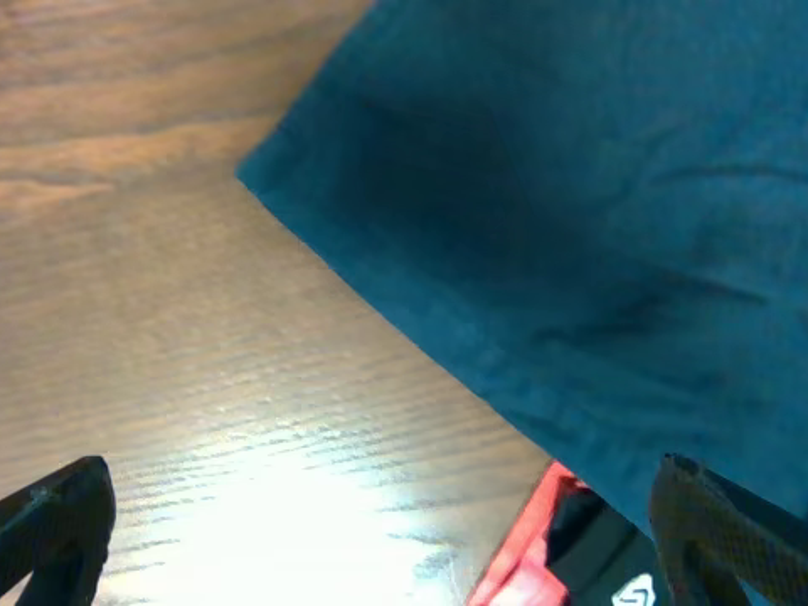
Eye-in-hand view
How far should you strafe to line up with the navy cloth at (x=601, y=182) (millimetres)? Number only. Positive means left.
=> -93
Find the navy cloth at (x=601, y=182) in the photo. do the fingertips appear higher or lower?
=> lower
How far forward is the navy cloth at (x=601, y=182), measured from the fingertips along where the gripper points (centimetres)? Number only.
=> 15.6
